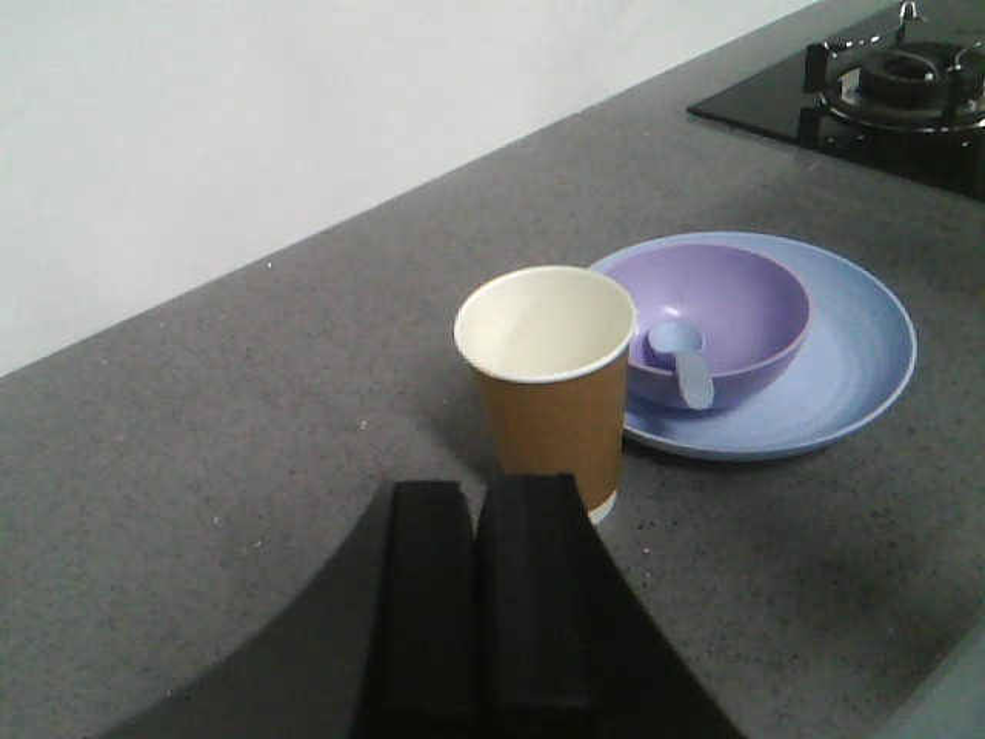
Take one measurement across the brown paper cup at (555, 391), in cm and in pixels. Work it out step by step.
Actual span: about 7.6 cm
Edges: (476, 382), (626, 399)
Span in pixels = sqrt((626 - 476)^2 + (399 - 382)^2) = 151 px
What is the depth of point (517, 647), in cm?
8.0
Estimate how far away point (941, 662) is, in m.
0.340
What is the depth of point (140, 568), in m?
0.450
